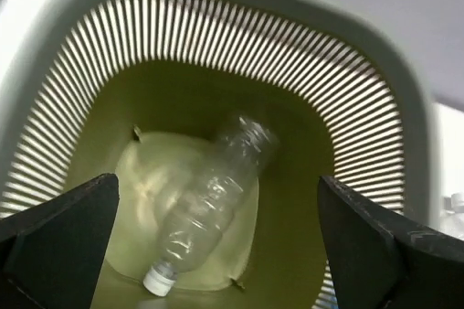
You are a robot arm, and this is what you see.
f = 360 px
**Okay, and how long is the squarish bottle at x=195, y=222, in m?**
0.23

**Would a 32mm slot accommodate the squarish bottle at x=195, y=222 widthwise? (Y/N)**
N.

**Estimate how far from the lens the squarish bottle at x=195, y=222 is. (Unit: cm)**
43

